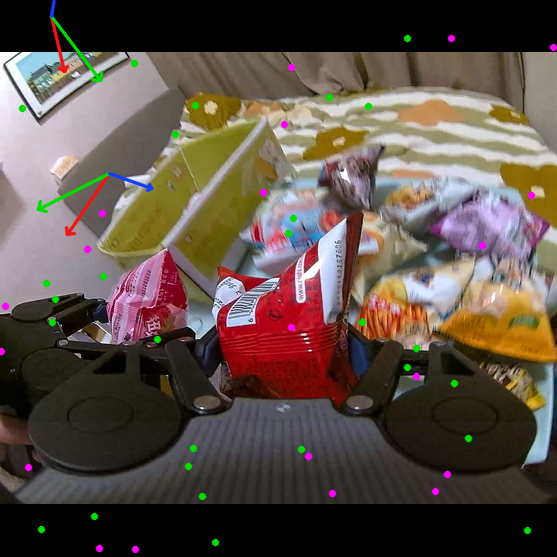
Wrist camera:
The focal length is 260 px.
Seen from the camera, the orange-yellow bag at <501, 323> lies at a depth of 13.5 cm.
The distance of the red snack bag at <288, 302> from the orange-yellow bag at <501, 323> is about 16.2 cm.
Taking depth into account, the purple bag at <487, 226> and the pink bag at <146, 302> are 32.1 cm apart.
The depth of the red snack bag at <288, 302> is 10.5 cm.
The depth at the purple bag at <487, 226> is 20.8 cm.
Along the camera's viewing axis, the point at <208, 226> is 31.3 cm out.
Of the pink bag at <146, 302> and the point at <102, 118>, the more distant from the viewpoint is the point at <102, 118>.
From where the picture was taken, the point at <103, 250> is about 35.9 cm away.
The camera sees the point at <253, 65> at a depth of 119.3 cm.
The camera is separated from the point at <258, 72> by 123.3 cm.
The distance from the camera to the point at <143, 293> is 16.2 cm.
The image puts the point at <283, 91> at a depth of 132.2 cm.
